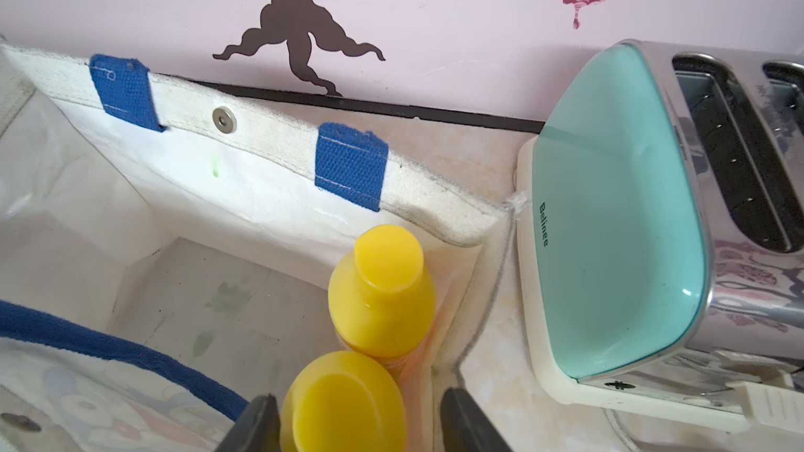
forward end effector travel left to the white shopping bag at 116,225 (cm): 20.9
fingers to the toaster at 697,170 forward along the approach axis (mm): 142
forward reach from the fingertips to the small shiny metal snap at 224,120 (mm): 140
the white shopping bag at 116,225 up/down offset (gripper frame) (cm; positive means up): -6.1
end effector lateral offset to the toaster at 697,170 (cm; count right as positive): 20.4
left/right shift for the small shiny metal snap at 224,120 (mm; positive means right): -80
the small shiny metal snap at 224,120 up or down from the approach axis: up
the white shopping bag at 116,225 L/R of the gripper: left
